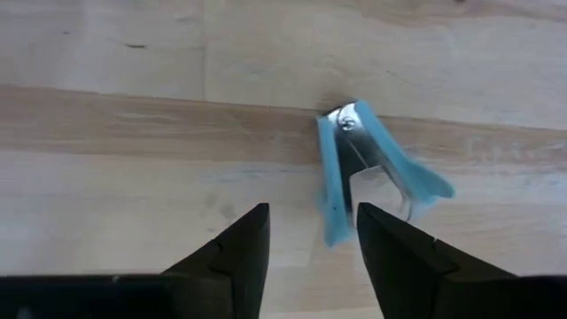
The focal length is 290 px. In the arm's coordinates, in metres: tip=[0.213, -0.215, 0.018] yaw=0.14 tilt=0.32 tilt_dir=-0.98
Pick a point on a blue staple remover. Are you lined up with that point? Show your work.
Blue staple remover: pixel (368, 168)
Spot straight below the gripper: (301, 174)
Error right in the picture ≈ 0.025 m
Error up in the picture ≈ 0.011 m
Picture right, in the arm's axes = (cos(yaw), sin(yaw)) = (cos(0.14), sin(0.14)) = (0.990, 0.140)
Picture up, in the arm's axes = (-sin(yaw), cos(yaw)) = (-0.140, 0.990)
Move = error right × picture right + error up × picture up = 0.025 × (0.990, 0.140) + 0.011 × (-0.140, 0.990) = (0.023, 0.014) m
Target = tip + move = (0.213, -0.215) + (0.023, 0.014) = (0.236, -0.201) m
Length of the move = √(0.023² + 0.014²) = 0.027 m
Lined up (within 0.02 m)? 0.027 ≥ 0.02, so no
